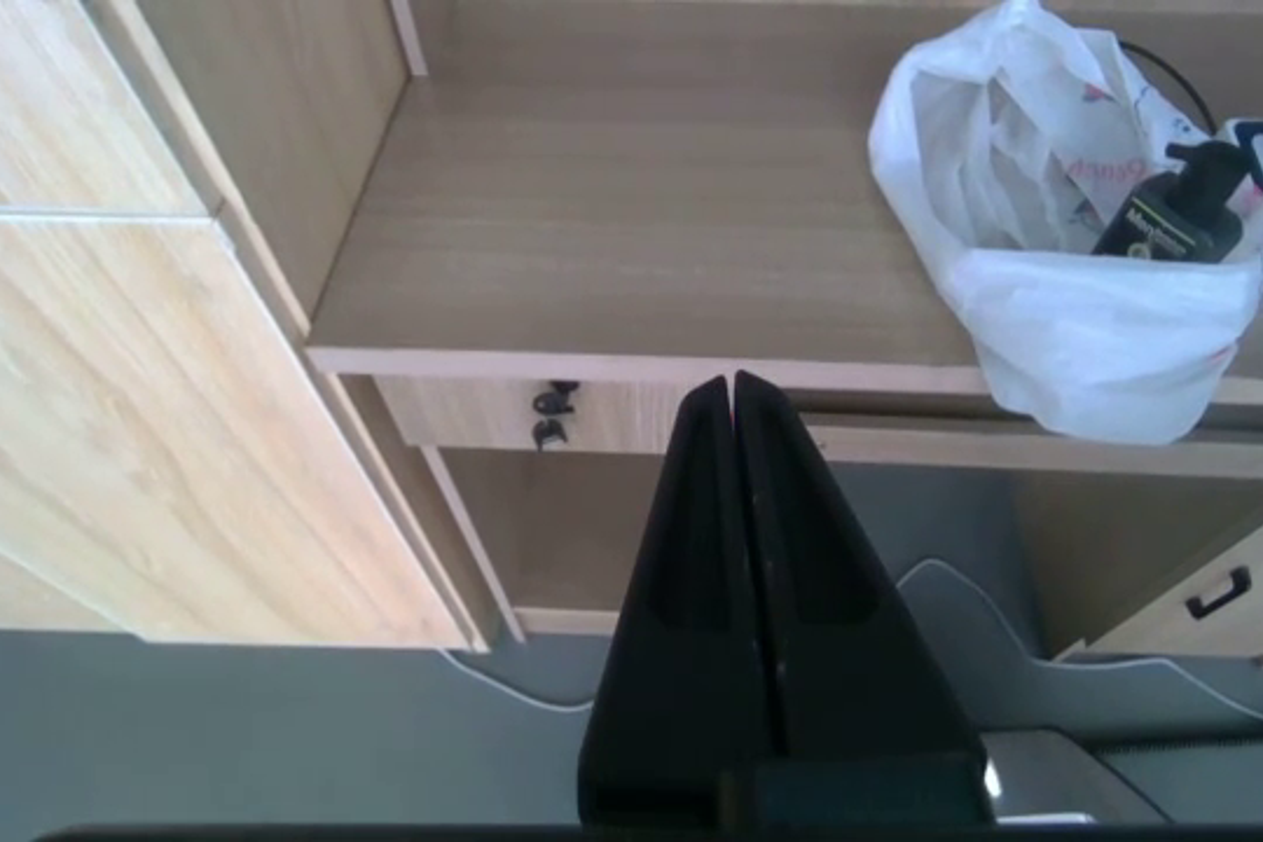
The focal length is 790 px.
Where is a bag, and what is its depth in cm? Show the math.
Location: (1025, 127)
Endpoints: (904, 60), (1214, 384)
Size in pixels = √((1214 − 904)² + (384 − 60)²) = 448 px
True size ≈ 34.2 cm
Distance = focal length × true size / size in pixels = 790 × 34.2 / 448 = 60.3 cm
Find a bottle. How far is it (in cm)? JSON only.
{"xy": [1177, 225], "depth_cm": 48.8}
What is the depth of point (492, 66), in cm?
75.3
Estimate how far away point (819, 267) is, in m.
0.600
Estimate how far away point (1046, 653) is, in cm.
115.6
